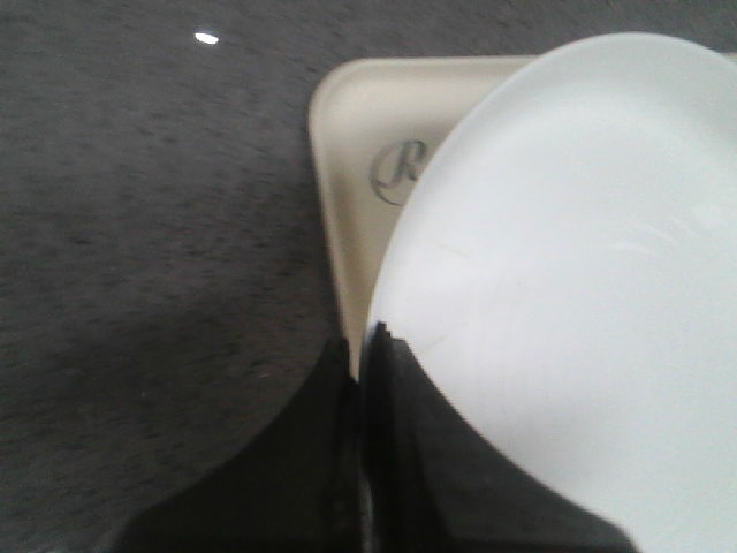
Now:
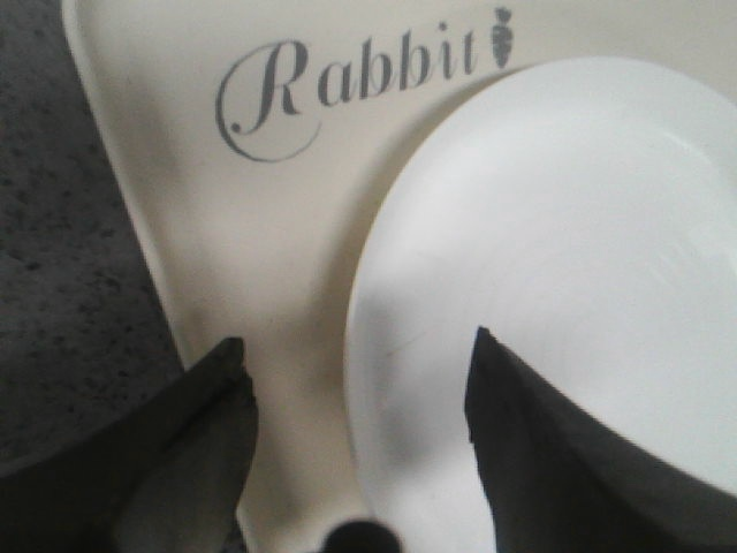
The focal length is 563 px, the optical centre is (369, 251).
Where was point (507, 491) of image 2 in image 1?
on the gripper
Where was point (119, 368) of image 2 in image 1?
[307, 309]
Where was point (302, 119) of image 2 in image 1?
[418, 183]
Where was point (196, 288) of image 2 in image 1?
[353, 271]
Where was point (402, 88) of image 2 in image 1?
hidden
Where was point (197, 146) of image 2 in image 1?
[360, 192]
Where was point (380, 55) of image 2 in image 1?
hidden
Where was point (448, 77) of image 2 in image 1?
hidden
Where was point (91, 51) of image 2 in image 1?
[315, 134]
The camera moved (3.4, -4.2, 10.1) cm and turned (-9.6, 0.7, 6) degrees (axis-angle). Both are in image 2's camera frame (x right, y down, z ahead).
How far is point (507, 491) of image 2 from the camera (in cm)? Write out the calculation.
Same point in image 1: it moves with the camera, so can't triangulate
Estimated depth ≈ 9.9 cm
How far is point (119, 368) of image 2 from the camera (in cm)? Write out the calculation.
Same point in image 1: (307, 309)
Lens distortion: small
Corrected for the turn = (307, 309) rotated by (9.6, -0.7, -6) degrees = (302, 221)
Disparity in x = 302 - 119 = 183 px
Pixels from centre = 302 - 369 = -67 px
Depth = (focal length · move right - pixels from centre · move ahead) / disparity = (563 · 3.4 - (-67) · 10.1) / 183 = (1914.2 - (-676.7)) / 183 = 2590.9 / 183 = 14.2 cm
